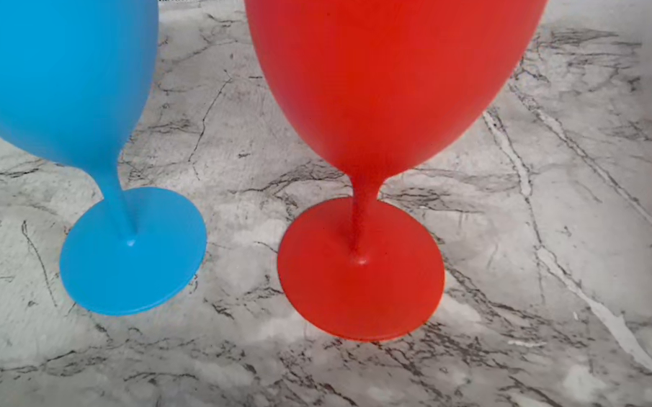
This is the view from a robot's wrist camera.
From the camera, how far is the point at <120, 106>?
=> That's 5.8 in.
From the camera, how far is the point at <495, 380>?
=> That's 7.9 in.
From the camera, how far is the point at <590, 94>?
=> That's 12.4 in.
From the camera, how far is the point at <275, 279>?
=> That's 8.7 in.
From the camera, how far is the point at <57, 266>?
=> That's 8.6 in.
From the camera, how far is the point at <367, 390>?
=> That's 7.6 in.
